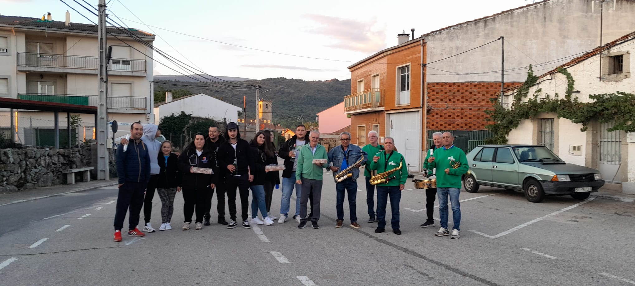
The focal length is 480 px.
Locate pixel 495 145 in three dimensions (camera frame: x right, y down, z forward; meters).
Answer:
(5.26, 0.09, 14.09)

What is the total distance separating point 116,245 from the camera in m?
7.14

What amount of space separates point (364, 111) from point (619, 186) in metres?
20.7

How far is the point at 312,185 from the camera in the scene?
28.4ft

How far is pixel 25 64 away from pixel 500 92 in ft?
107

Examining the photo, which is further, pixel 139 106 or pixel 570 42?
pixel 139 106

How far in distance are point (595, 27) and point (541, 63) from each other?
301cm

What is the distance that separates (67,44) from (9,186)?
24.2 metres

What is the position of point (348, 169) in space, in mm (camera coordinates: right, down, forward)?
(554, 477, 8445)

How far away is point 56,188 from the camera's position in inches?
672

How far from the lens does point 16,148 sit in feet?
54.5

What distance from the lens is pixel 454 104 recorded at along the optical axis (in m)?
25.3

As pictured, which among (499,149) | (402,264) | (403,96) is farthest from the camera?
(403,96)

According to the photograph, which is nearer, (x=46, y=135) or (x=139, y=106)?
(x=46, y=135)

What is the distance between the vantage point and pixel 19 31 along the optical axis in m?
34.7

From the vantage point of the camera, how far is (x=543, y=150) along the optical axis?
13344 mm

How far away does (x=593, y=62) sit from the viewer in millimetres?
15469

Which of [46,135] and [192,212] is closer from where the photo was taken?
[192,212]

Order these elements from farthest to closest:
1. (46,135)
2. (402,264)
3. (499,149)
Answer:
(46,135)
(499,149)
(402,264)

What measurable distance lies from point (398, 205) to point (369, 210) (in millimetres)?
1403

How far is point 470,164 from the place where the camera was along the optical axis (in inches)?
585

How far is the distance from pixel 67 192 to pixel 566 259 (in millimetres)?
15332

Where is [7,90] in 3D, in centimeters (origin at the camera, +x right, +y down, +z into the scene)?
(-2279, -384, 3509)
